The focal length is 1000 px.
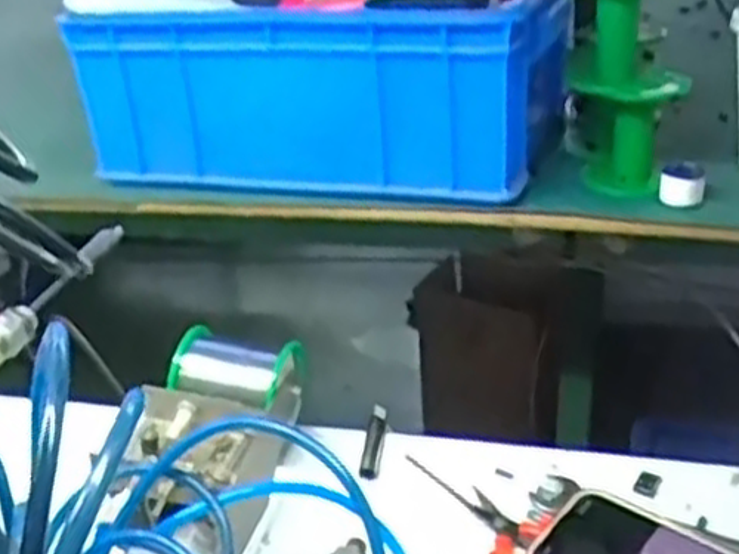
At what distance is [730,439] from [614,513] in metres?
0.704

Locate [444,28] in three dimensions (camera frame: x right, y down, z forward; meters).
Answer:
(0.046, -0.152, 0.608)

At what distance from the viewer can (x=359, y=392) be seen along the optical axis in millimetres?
1761

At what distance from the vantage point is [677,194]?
650 millimetres

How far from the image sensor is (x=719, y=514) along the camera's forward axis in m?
0.591

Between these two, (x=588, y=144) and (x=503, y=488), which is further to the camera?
(x=588, y=144)

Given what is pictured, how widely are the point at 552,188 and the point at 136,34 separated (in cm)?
30.9

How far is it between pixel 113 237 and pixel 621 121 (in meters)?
0.356

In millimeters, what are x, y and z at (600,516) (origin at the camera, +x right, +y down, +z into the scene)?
(131, 136, 568)

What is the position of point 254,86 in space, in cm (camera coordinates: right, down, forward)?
(-7.9, -13.2, 68.7)

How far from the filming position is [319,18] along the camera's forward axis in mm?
633

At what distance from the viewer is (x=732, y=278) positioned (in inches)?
27.47

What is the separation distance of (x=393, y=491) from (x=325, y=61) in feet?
0.921

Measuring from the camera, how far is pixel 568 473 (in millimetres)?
639

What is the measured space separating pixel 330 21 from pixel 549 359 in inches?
30.13

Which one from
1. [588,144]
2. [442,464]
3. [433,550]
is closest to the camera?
[433,550]

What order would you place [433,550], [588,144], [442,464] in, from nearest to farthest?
[433,550]
[442,464]
[588,144]

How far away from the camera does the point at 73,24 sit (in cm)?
69.1

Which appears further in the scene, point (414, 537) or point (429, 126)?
point (429, 126)

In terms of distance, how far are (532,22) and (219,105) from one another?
0.224 meters

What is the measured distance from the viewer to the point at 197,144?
72.2 centimetres

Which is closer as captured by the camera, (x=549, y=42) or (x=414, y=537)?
(x=414, y=537)

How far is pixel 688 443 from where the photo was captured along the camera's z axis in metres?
1.233
